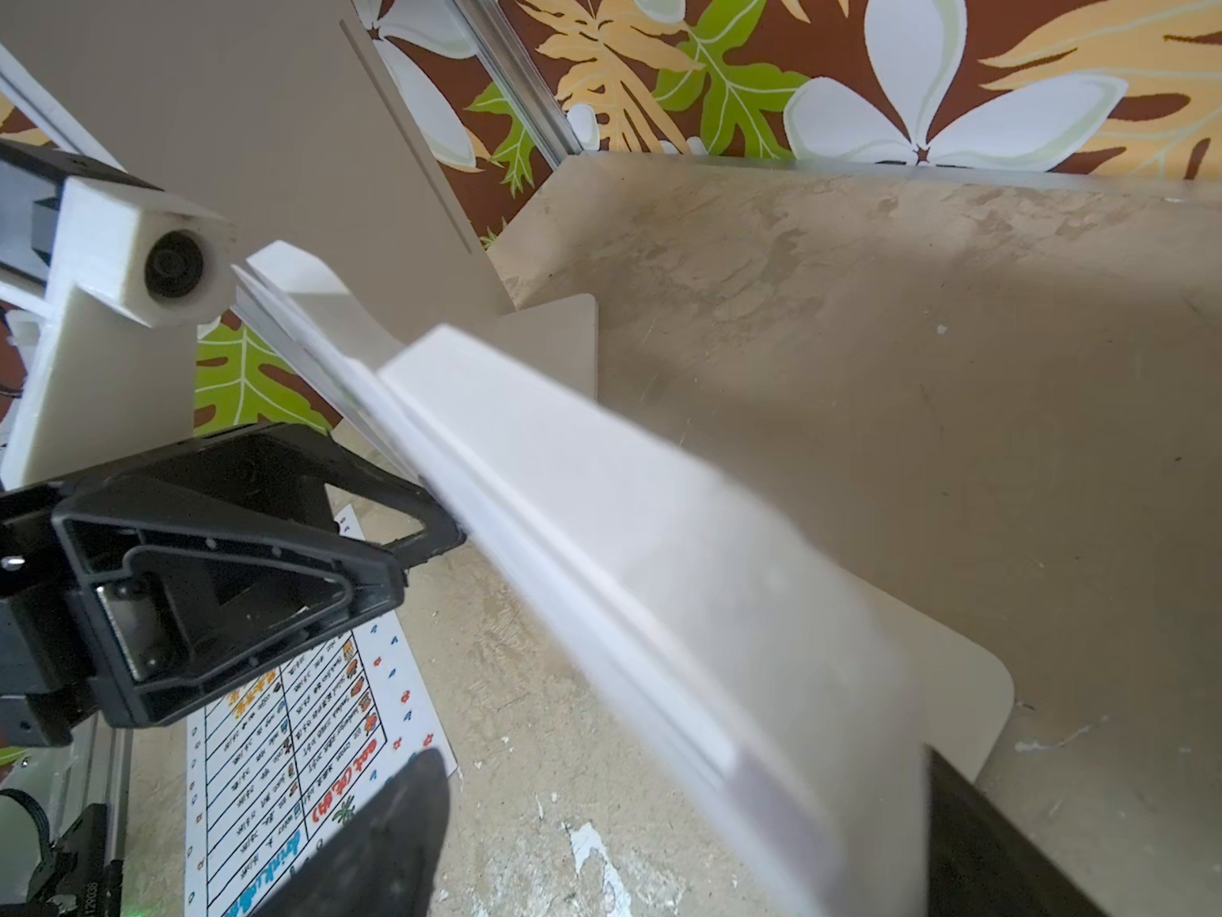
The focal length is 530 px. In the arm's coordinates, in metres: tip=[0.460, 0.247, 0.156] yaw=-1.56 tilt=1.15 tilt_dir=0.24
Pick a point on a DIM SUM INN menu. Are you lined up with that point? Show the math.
DIM SUM INN menu: at (300, 743)
Where the gripper would land if lowered straight down: (845, 840)
Gap right in the image ≈ -0.366 m
Gap up in the image ≈ 0.060 m
Image right, in the arm's axes = (cos(yaw), sin(yaw)) = (cos(-1.56), sin(-1.56)) = (0.011, -1.000)
Image up, in the arm's axes = (-sin(yaw), cos(yaw)) = (1.000, 0.011)
Move = gap right · image right + gap up · image up = -0.366 · (0.011, -1.000) + 0.060 · (1.000, 0.011) = (0.056, 0.367) m
Target = tip + move = (0.460, 0.247) + (0.056, 0.367) = (0.516, 0.614) m
Length of the move = √(0.056² + 0.367²) = 0.371 m
Lined up (within 0.02 m)? 0.371 ≥ 0.02, so no
